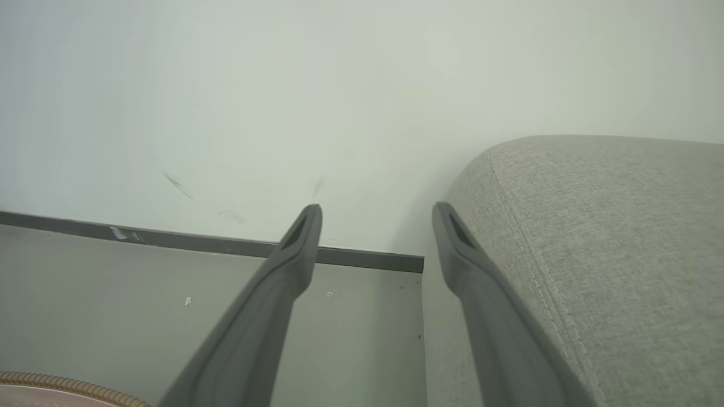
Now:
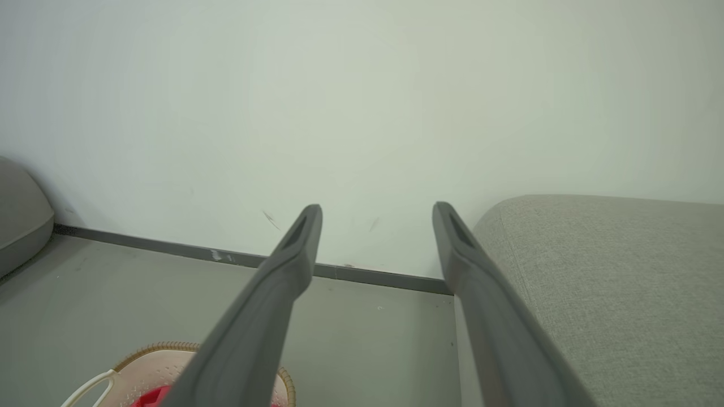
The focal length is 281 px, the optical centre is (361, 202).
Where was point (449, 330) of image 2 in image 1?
[415, 317]
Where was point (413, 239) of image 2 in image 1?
[369, 206]
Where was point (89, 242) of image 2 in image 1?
out of view
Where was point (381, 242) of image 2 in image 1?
[328, 211]
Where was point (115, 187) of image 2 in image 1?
out of view
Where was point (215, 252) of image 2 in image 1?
[116, 229]
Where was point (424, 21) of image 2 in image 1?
out of view
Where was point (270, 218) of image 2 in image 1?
[177, 183]
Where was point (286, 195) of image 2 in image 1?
[191, 149]
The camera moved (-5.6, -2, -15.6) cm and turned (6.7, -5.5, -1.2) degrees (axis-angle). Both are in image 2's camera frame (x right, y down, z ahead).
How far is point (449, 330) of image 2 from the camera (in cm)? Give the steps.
Same point in image 1: (415, 317)
Lens distortion: small
Without the rotation = (415, 317) rotated by (-6.7, 5.5, 1.2) degrees = (445, 362)
Shift in y = 362 - 330 = 32 px
Pixels from centre = 362 - 202 = 160 px
Depth = (focal length * move down - pixels from centre * move ahead) / shift = (281 * (-2) - 160 * (-15.6)) / 32 = (-562 - (-2496)) / 32 = 1934 / 32 = 60.4 cm
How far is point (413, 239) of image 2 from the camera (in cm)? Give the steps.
Same point in image 1: (369, 206)
Lens distortion: small
Without the rotation = (369, 206) rotated by (-6.7, 5.5, 1.2) degrees = (396, 240)
Shift in x = 396 - 413 = -17 px
Pixels from centre = 396 - 361 = 35 px
Depth = (focal length * move right - pixels from centre * move ahead) / shift = (281 * (-5.6) - 35 * (-15.6)) / (-17) = (-1573.6 - (-546)) / (-17) = -1027.6 / (-17) = 60.4 cm
